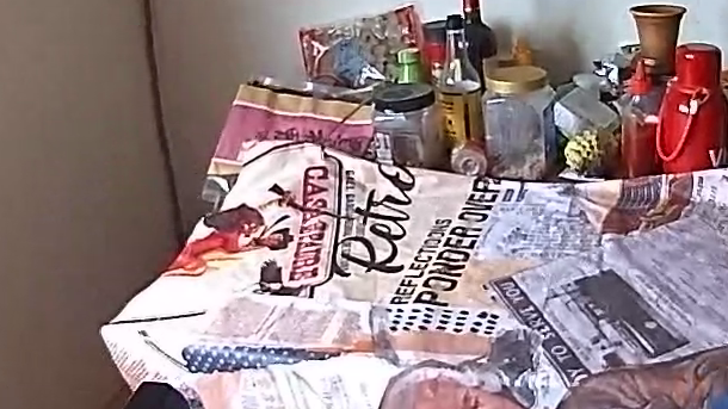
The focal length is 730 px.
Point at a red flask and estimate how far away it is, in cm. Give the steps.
Position in the image: (693, 122)
Endpoints: (693, 44), (693, 171)
Size in the image = 171 - 44 = 127 px
Physical size ≈ 16.6 cm
Depth = focal length × physical size / size in the image = 730 × 16.6 / 127 = 95.4 cm
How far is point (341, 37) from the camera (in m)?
1.302
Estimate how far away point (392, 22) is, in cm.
127.8
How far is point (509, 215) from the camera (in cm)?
94.7
